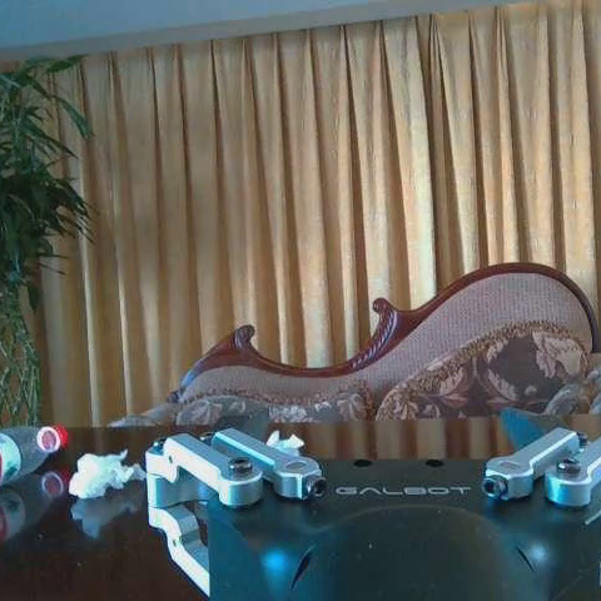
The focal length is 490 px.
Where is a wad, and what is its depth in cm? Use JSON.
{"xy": [103, 471], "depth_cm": 52.2}
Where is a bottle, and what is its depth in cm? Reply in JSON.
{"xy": [5, 457], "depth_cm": 54.8}
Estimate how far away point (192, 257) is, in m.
2.58
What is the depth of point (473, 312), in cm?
184.6
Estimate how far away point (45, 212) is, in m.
2.10
